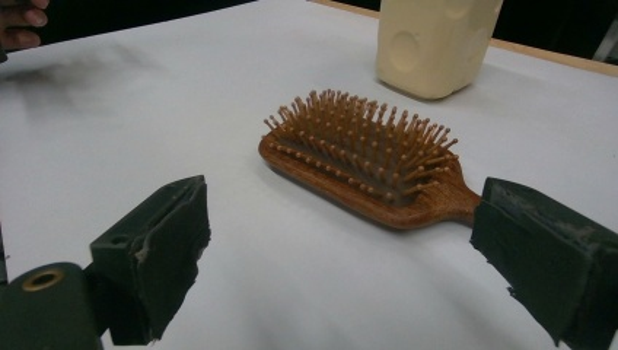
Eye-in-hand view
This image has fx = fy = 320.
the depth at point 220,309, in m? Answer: Maybe 0.149 m.
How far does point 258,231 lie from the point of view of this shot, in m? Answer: The depth is 0.185 m.
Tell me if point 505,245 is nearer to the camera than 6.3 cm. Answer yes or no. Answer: no
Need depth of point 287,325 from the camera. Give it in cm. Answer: Roughly 14.3 cm from the viewpoint.
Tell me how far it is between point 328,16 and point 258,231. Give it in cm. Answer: I get 44.8 cm.
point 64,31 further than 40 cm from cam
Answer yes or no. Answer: yes
